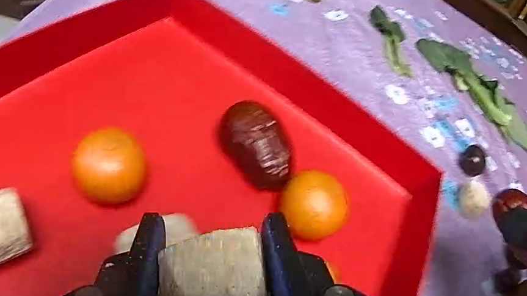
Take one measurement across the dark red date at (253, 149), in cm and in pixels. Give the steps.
Physical size ≈ 3.2 cm
Edge pixels: (234, 164), (282, 127)
Size in pixels = √((282 − 234)² + (164 − 127)²) = 61 px
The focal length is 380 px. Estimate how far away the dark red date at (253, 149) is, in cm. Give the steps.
Distance from the camera = focal length × physical size / size in pixels = 380 × 3.2 / 61 = 19.9 cm
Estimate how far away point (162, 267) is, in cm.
9.8
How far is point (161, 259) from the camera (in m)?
0.099
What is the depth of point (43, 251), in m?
0.141
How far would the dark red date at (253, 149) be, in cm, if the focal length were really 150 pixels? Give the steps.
Distance from the camera = focal length × physical size / size in pixels = 150 × 3.2 / 61 = 7.9 cm
